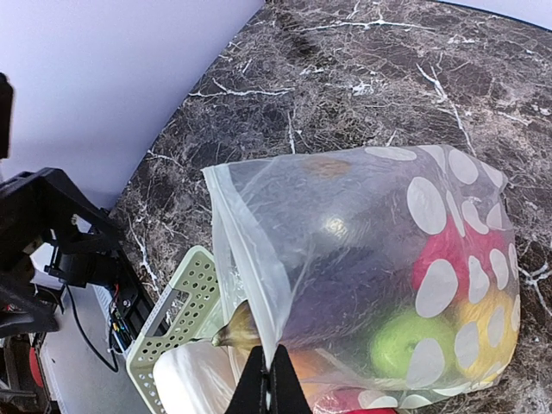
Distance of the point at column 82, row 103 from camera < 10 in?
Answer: Nope.
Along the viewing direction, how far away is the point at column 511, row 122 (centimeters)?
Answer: 26.2 cm.
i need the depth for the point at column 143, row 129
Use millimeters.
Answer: 648 mm.
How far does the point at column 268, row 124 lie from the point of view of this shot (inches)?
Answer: 18.1 in.
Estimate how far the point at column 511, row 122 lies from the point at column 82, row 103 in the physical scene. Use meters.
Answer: 0.748 m.
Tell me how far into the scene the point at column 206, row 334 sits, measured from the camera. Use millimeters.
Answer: 375 mm.
